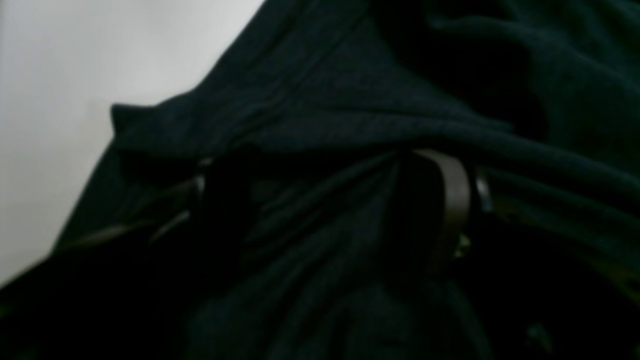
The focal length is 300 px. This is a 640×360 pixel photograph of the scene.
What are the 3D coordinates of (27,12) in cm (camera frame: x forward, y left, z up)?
(14.9, 14.1, 8.1)

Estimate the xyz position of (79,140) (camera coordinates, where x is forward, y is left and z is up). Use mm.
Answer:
(131, 103, 17)

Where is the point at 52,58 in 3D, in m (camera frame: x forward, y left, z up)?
(0.142, 0.123, 0.056)

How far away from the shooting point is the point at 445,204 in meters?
0.07

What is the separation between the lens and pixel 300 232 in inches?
4.19

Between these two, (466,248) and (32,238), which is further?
(32,238)

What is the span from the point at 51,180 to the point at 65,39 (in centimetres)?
6.6

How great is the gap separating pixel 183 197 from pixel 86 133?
87 millimetres

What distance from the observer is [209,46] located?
0.13 meters

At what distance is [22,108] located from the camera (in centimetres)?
13.8

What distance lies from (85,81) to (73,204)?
0.06 metres

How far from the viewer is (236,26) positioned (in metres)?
0.13

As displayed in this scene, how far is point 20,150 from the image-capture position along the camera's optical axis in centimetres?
13.4

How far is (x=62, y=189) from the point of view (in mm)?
127

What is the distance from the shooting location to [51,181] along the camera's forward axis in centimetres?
12.9

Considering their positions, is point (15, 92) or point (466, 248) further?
point (15, 92)

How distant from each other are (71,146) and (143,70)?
1.74 inches

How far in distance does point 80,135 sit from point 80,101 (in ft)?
0.05

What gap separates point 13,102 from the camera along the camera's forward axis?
0.459 ft

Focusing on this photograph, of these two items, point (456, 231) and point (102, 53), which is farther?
point (102, 53)

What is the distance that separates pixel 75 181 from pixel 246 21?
9.7cm
